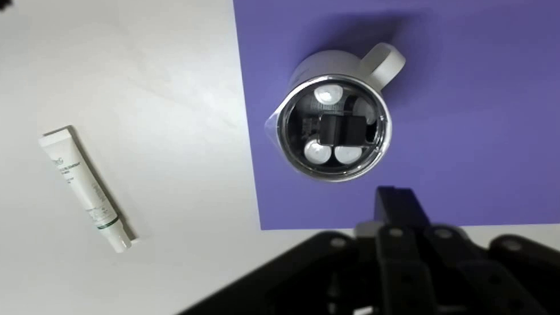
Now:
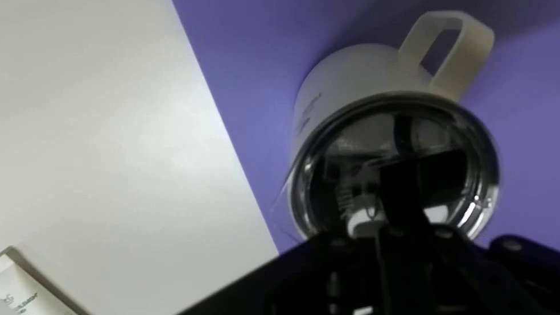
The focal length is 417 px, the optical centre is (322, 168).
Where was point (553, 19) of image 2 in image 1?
[458, 66]
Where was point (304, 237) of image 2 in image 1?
[279, 145]
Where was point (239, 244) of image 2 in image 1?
[228, 163]
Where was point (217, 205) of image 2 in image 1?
[221, 132]
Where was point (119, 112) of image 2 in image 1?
[177, 52]
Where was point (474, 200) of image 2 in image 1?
[375, 148]
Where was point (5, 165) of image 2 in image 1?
[89, 68]
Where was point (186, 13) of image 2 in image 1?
[238, 3]
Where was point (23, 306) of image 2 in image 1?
[68, 169]
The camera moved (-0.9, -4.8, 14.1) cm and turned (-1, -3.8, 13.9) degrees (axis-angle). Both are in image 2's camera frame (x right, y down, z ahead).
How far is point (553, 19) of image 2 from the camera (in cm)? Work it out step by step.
Match in image 1: (458, 66)
Lens distortion: small
With the camera's turn undone = (458, 66) rotated by (1, 3.8, -13.9) degrees = (459, 22)
Parallax in x = 459 - 553 = -94 px
Pixels from centre = 459 - 322 = 137 px
Depth = (focal length * move right - pixels from centre * move ahead) / parallax = (417 * (-0.9) - 137 * 14.1) / (-94) = (-375.3 - 1931.7) / (-94) = -2307 / (-94) = 24.5 cm
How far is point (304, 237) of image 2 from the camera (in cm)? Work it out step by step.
Match in image 1: (279, 145)
Lens distortion: small
With the camera's turn undone = (279, 145) rotated by (1, 3.8, -13.9) degrees = (301, 146)
Parallax in y = 146 - 237 = -91 px
Pixels from centre = 146 - 168 = -22 px
Depth = (focal length * move down - pixels from centre * move ahead) / parallax = (417 * (-4.8) - (-22) * 14.1) / (-91) = (-2001.6 - (-310.2)) / (-91) = -1691.4 / (-91) = 18.6 cm
